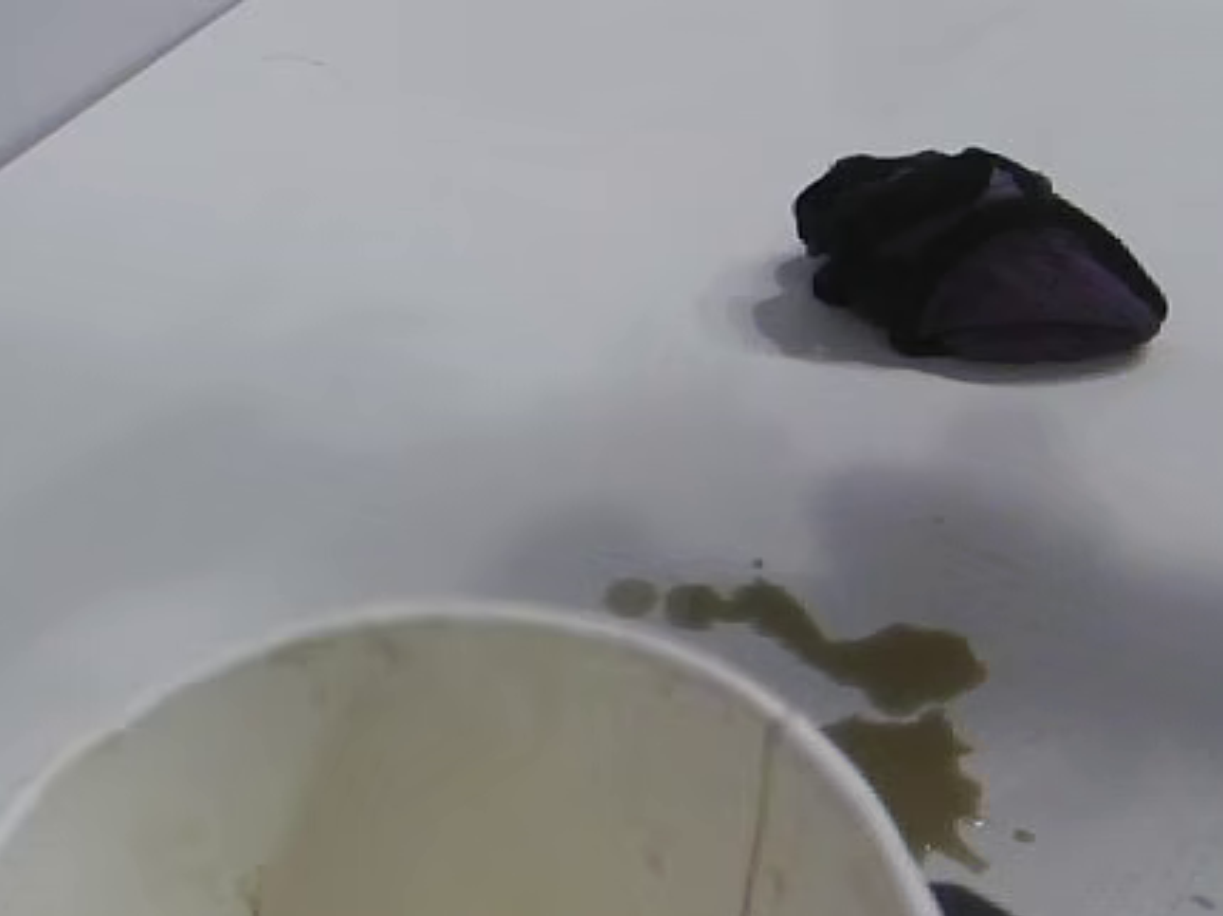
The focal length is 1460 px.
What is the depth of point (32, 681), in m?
0.308
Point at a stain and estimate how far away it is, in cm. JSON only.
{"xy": [905, 667], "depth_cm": 30.1}
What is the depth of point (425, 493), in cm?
34.3
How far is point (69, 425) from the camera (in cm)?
36.8
